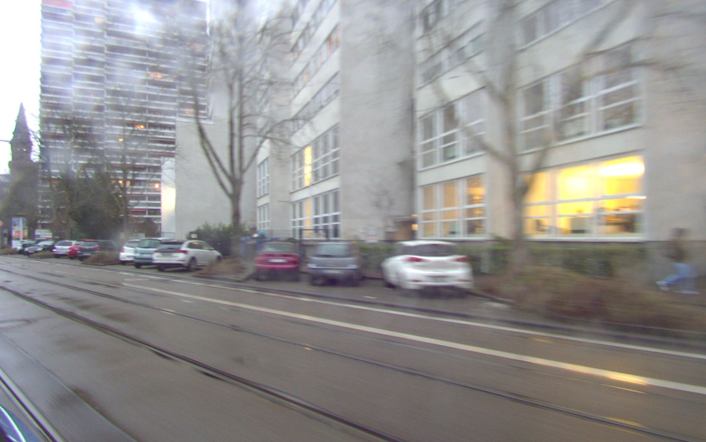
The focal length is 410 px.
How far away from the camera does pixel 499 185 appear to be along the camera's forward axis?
18.0m

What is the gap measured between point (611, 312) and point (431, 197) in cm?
1622

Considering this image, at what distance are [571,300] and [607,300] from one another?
1.87 feet

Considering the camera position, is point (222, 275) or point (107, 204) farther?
point (107, 204)

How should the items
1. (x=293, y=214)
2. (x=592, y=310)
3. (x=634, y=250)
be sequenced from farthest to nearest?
(x=293, y=214), (x=634, y=250), (x=592, y=310)

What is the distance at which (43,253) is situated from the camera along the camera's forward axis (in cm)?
3521

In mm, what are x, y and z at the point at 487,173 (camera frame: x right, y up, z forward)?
(5811, 1993, 17884)

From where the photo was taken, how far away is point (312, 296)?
11009 millimetres

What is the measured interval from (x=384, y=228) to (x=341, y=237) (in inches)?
108

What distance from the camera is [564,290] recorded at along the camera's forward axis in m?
8.50

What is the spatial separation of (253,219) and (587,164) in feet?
97.4

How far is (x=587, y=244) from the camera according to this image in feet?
50.5

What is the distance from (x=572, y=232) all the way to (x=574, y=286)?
12.9 metres

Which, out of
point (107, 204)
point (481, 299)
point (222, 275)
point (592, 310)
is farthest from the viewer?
point (107, 204)

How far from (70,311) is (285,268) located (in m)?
6.84

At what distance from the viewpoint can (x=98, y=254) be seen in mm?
27365

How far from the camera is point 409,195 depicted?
24839mm

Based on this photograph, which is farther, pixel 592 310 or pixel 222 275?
pixel 222 275

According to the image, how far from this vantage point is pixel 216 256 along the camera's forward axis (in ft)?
69.2

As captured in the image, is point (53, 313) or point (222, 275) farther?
point (222, 275)

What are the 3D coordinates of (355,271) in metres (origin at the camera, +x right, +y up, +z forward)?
(0.08, -1.53, 12.78)

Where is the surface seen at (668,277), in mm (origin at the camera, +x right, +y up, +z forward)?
(8402, -1454, 11126)

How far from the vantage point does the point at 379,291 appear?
1235 cm
